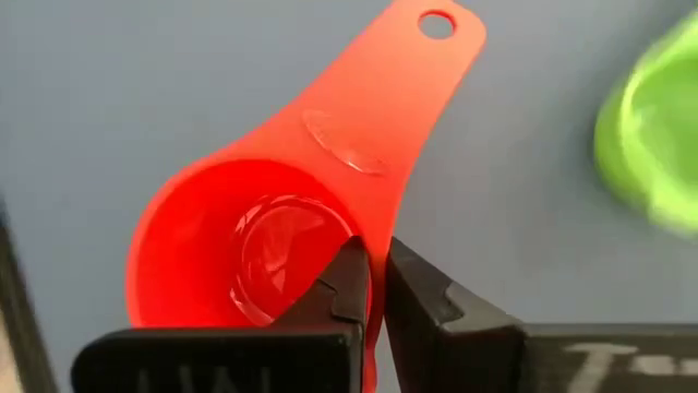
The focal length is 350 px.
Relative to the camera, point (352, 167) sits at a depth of 10.8 cm.
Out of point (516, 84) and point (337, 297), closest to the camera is point (337, 297).
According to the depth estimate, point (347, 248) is 9.7 cm from the camera.
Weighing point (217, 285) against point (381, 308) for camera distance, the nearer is point (381, 308).
